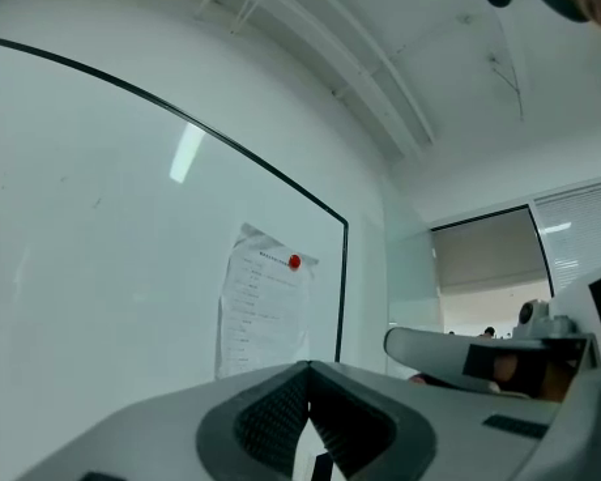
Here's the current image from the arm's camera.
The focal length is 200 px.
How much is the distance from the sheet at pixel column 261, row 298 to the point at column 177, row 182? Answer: A straight line from the sheet at pixel column 261, row 298 to the point at column 177, row 182 would be 25.6 centimetres long.
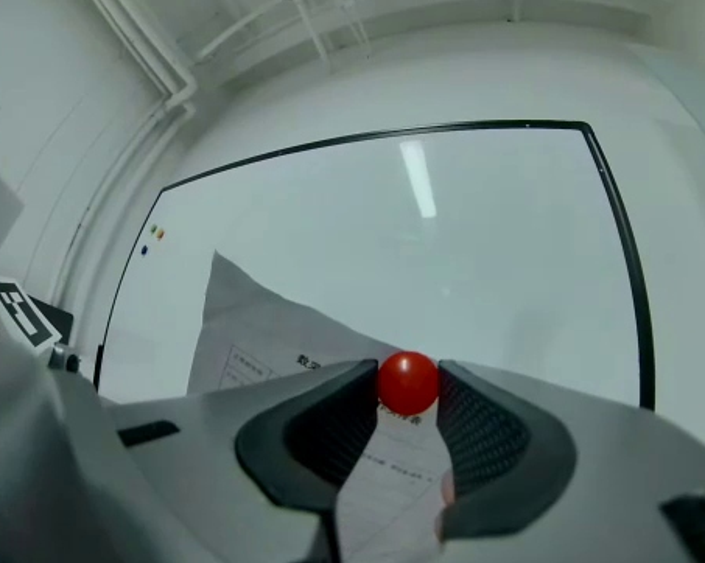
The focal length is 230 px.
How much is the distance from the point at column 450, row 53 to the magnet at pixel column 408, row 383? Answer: A straight line from the point at column 450, row 53 to the magnet at pixel column 408, row 383 would be 157.8 centimetres long.
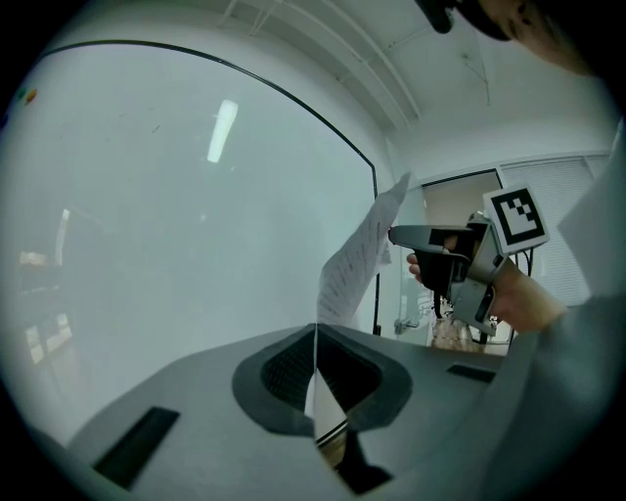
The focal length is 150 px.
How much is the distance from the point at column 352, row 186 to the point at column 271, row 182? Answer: A straight line from the point at column 352, row 186 to the point at column 271, row 182 would be 24.4 centimetres long.
